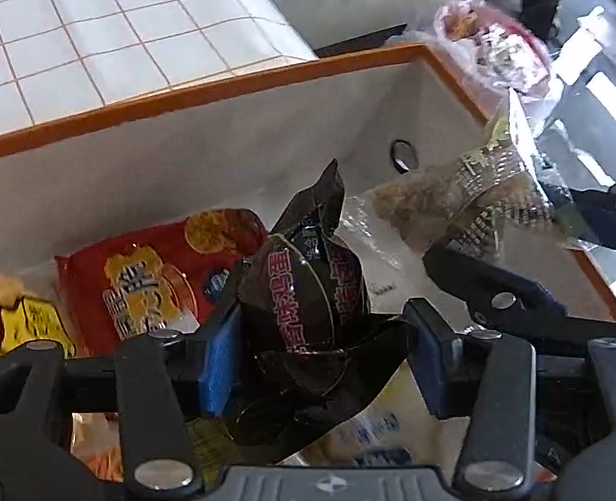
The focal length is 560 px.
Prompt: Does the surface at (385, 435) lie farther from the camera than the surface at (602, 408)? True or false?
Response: True

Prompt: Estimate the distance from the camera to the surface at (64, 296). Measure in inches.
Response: The camera sees the surface at (64, 296) at a depth of 10.3 inches.

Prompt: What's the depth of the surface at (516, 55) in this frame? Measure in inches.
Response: From the viewpoint of this photo, the surface at (516, 55) is 31.4 inches away.

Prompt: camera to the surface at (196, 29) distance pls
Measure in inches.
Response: Seen from the camera, the surface at (196, 29) lies at a depth of 15.6 inches.

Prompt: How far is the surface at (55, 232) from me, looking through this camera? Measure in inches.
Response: By my estimate, the surface at (55, 232) is 9.8 inches from the camera.

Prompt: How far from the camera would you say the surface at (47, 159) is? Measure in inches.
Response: The distance from the camera to the surface at (47, 159) is 7.9 inches.

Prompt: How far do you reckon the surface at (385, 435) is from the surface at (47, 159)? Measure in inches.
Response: The 3D distance between the surface at (385, 435) and the surface at (47, 159) comes to 7.4 inches.

